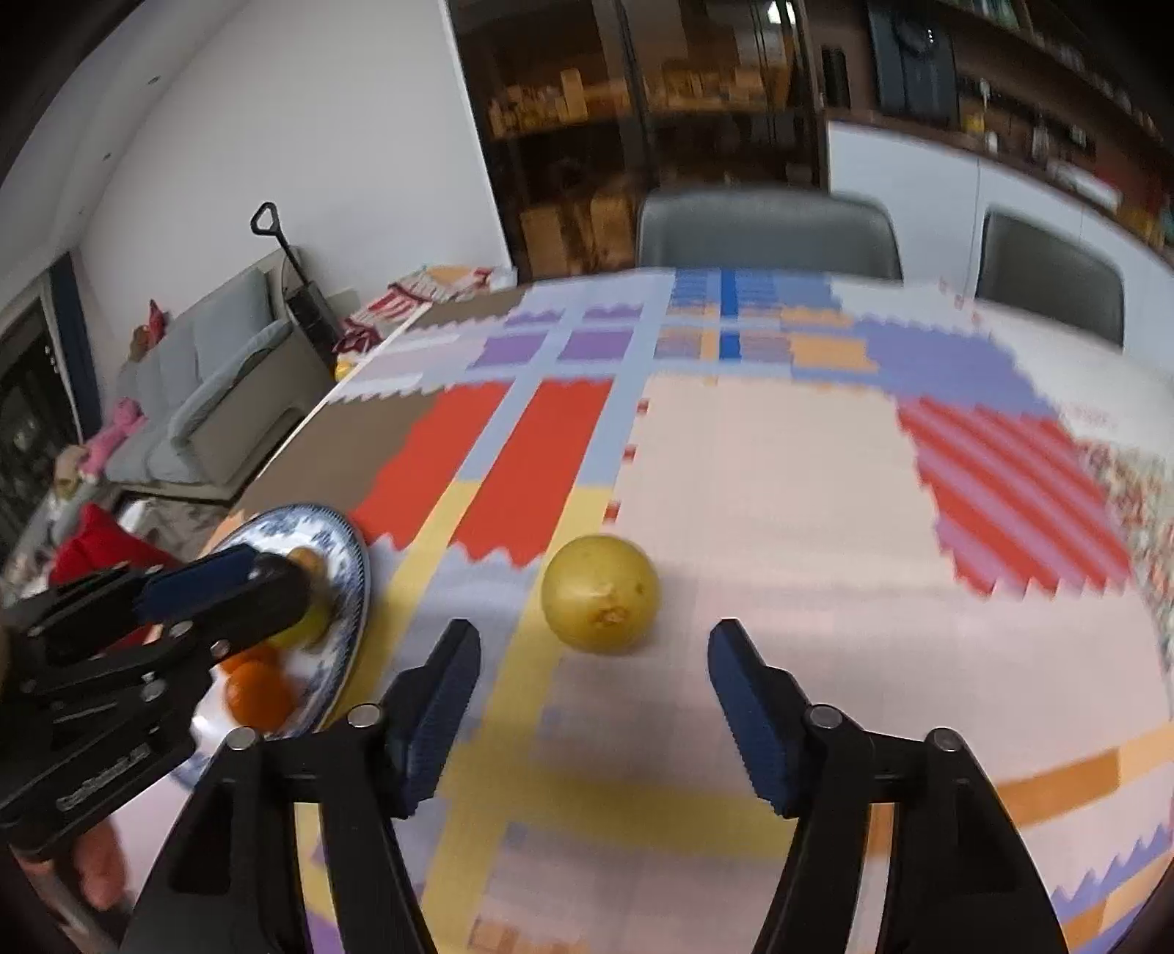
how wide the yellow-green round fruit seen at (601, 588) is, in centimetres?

4.7 cm

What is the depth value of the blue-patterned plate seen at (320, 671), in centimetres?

19.2 cm

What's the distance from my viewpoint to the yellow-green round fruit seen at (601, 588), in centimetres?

16.9 cm

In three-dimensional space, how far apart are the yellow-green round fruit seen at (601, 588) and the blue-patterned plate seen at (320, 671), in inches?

6.1 in

